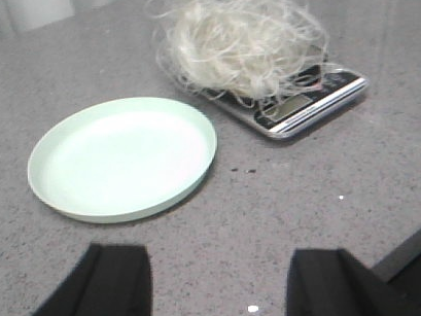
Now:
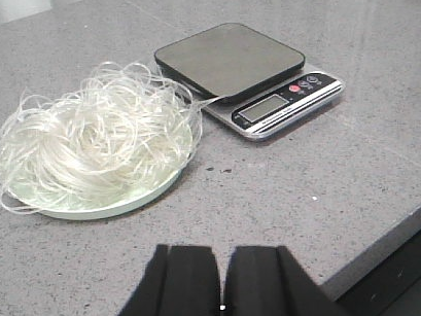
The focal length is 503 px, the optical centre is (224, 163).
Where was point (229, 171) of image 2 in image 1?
[253, 171]
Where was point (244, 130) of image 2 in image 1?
[268, 130]
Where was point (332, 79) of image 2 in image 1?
[356, 76]
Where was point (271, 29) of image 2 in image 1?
hidden
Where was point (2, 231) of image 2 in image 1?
[32, 235]
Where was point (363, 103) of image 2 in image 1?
[388, 100]
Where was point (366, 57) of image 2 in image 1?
[390, 52]
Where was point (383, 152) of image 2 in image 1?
[410, 149]
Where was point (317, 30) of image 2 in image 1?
[339, 27]
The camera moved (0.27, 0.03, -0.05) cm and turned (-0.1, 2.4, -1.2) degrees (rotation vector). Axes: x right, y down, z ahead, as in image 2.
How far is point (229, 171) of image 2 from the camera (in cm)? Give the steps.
In image 1: (253, 171)
Lens distortion: small
Corrected for the turn = (253, 171) rotated by (0.1, -2.4, 1.2) degrees = (232, 170)
Parallax in x = 232 - 229 = 3 px, too small to triangulate
Estimated depth ≈ 48.7 cm
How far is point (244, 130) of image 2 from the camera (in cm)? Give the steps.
In image 1: (268, 130)
Lens distortion: small
Corrected for the turn = (268, 130) rotated by (0.1, -2.4, 1.2) degrees = (248, 130)
Parallax in x = 248 - 244 = 4 px, too small to triangulate
Estimated depth ≈ 50.2 cm
